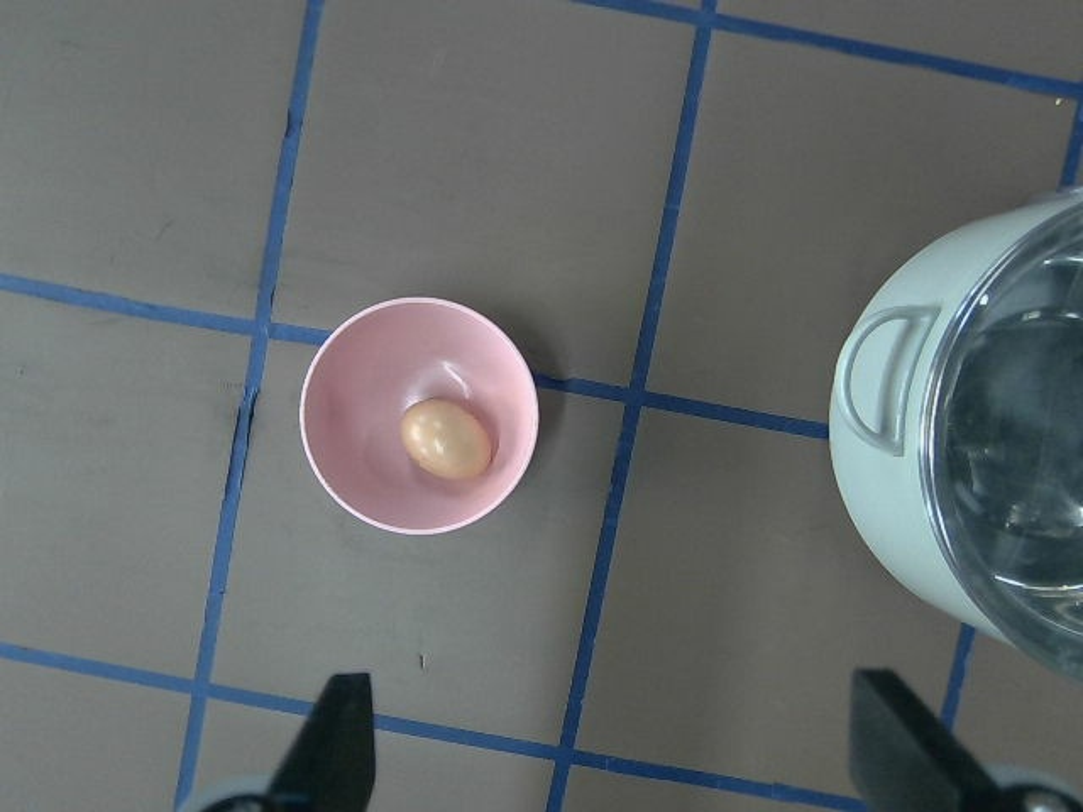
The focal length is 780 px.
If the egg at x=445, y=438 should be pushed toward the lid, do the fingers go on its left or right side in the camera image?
Left.

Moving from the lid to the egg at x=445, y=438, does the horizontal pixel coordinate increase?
No.

